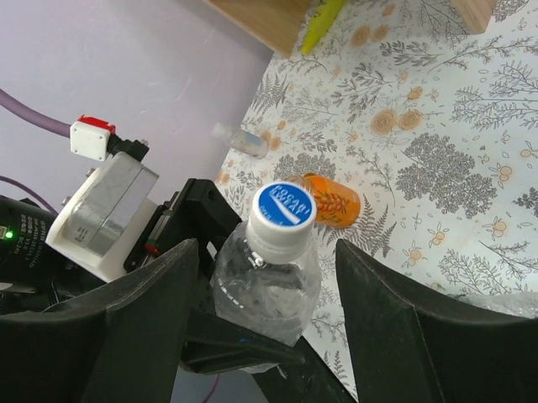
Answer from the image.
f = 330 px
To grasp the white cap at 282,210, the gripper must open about 0.03 m.
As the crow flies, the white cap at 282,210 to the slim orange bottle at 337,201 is 0.31 m.
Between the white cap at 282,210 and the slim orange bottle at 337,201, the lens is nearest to the white cap.
